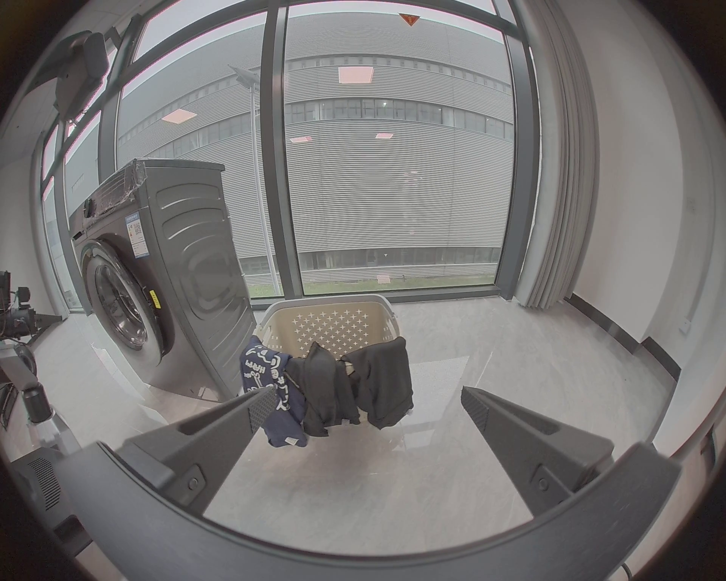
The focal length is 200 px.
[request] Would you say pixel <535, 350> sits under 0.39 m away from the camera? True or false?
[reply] False.
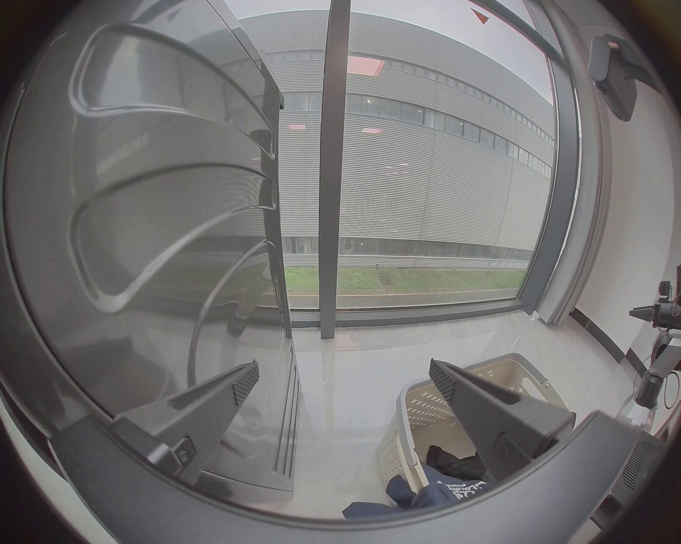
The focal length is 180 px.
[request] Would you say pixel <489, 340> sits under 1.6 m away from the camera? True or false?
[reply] True.
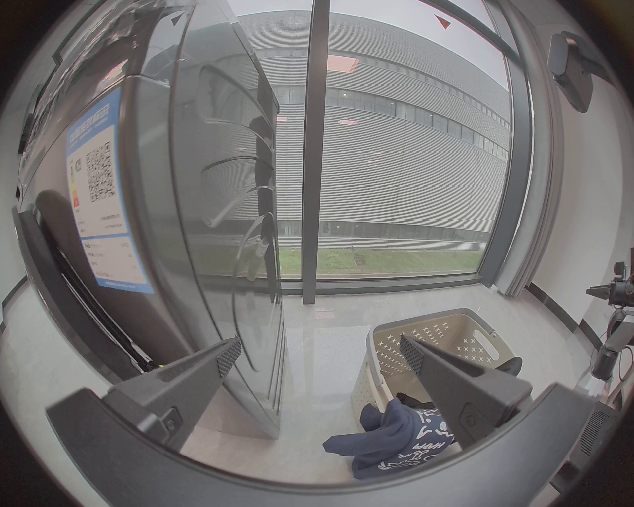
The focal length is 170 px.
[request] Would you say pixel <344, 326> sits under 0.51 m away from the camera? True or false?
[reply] False.
